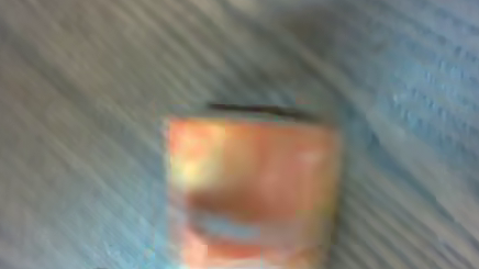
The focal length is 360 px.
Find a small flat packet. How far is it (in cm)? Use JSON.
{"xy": [247, 216], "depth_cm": 12.9}
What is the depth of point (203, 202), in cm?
13.3
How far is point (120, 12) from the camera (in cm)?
14.6
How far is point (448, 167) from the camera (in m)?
0.13
